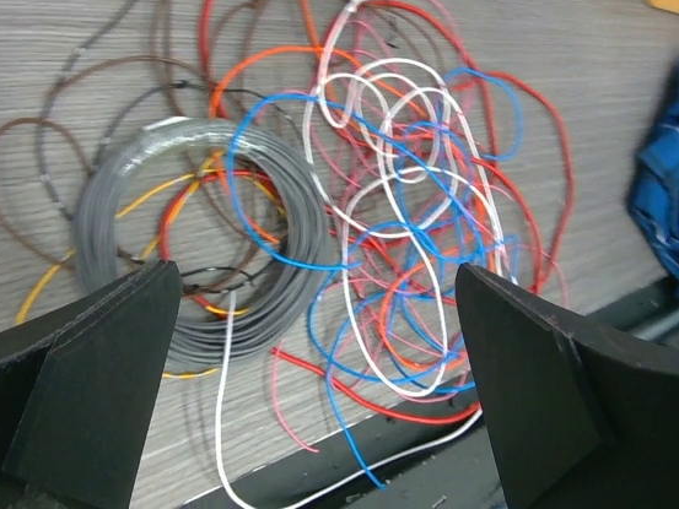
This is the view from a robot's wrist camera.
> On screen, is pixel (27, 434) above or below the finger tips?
below
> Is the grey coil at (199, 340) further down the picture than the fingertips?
yep
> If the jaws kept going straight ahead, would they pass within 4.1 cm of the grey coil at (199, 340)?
nope
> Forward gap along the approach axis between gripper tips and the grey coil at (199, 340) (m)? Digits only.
0.018
